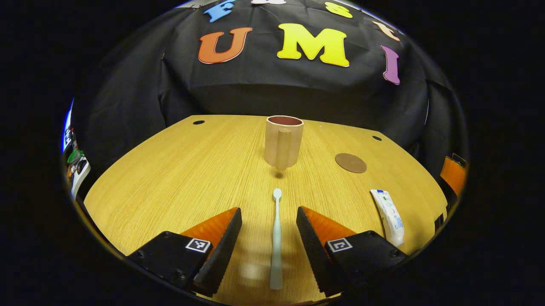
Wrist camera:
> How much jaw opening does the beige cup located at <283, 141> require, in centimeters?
~6.7 centimeters
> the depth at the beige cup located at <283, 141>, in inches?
~8.0 inches
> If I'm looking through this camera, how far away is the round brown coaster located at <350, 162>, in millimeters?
~297 millimeters
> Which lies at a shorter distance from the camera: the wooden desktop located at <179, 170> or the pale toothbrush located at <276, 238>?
the pale toothbrush
